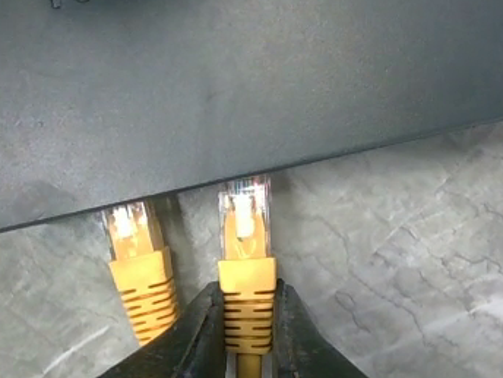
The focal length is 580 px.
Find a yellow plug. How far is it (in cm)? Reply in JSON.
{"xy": [139, 265], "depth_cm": 13.8}
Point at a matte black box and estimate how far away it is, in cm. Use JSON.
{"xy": [160, 35], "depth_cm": 12.2}
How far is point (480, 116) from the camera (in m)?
0.123
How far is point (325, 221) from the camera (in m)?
0.150
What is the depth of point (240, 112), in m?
0.123
